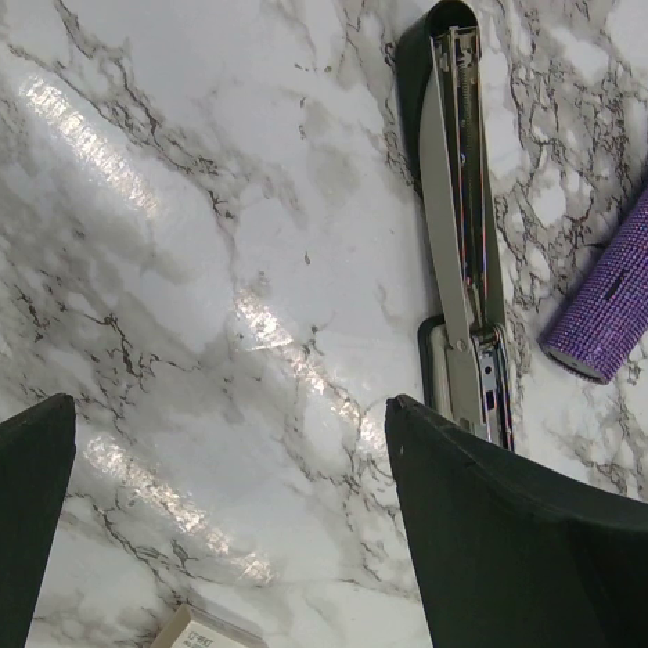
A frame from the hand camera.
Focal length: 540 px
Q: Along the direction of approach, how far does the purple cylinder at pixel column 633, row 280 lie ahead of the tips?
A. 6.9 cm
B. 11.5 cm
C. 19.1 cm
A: B
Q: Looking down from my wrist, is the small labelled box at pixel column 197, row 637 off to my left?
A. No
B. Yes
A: B
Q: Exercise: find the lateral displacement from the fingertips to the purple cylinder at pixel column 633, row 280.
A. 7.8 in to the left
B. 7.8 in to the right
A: B
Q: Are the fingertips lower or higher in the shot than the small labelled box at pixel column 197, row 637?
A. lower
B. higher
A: B
